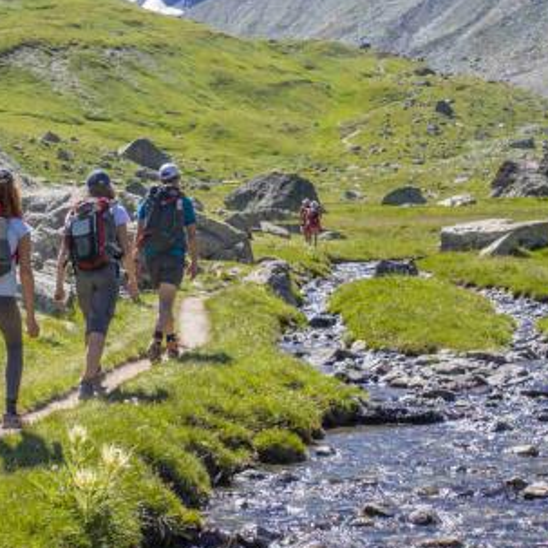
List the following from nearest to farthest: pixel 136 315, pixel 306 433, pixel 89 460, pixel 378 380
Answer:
pixel 89 460
pixel 306 433
pixel 378 380
pixel 136 315

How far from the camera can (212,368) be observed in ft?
78.0

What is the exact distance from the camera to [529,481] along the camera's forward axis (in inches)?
717

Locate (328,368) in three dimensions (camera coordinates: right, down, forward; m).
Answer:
(1.49, 2.60, 29.43)

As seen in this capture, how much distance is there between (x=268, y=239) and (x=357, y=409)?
163 feet

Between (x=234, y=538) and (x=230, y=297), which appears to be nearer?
(x=234, y=538)

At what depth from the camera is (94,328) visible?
19.8 metres

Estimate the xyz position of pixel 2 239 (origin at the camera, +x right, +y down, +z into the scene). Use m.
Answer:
(-4.23, -0.53, 15.92)

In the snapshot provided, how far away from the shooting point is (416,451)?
20703 mm

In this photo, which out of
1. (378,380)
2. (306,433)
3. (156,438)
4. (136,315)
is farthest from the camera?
(136,315)

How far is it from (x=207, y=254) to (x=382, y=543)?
1661 inches

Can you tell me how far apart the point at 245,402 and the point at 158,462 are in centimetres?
459

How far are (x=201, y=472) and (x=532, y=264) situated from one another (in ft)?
124

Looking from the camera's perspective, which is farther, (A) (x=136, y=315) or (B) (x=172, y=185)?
(A) (x=136, y=315)

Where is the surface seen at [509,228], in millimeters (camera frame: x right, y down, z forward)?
(14057, -2770, 63503)

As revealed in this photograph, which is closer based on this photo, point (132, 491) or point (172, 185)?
point (132, 491)

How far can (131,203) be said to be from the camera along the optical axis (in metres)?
58.0

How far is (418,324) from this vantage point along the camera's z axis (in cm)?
3455

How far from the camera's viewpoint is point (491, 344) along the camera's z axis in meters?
32.3

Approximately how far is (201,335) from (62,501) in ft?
58.5

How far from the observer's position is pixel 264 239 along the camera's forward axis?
73558mm

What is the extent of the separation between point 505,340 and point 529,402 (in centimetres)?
843

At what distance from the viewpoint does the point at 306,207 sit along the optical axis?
6910 cm
